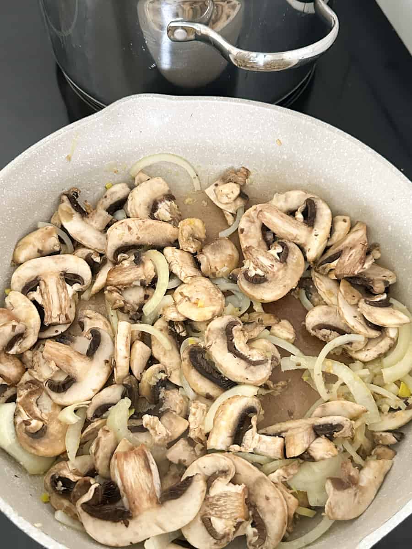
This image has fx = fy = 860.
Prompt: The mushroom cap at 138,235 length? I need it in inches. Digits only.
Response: 1.5

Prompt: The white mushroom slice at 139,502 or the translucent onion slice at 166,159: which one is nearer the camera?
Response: white mushroom slice

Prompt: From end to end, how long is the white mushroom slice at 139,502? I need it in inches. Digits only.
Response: 2.3

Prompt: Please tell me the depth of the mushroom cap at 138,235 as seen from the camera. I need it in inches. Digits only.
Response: 18.4

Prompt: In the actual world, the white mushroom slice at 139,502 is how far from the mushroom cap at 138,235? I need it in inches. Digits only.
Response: 5.8

